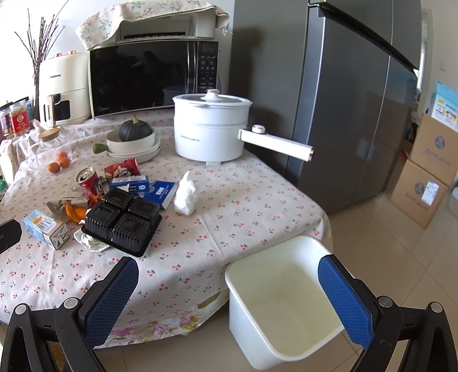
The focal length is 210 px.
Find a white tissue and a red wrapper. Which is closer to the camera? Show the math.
White tissue: at (186, 197), depth ≈ 37.9 cm
Red wrapper: at (128, 168), depth ≈ 45.6 cm
Comparison: 37.9 < 45.6
Closer: white tissue
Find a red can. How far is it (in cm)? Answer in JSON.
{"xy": [88, 178], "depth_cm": 35.1}
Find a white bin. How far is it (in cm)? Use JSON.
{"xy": [282, 315], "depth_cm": 48.9}
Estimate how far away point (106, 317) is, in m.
0.067
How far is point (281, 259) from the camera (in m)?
0.454
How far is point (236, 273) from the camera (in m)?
0.383
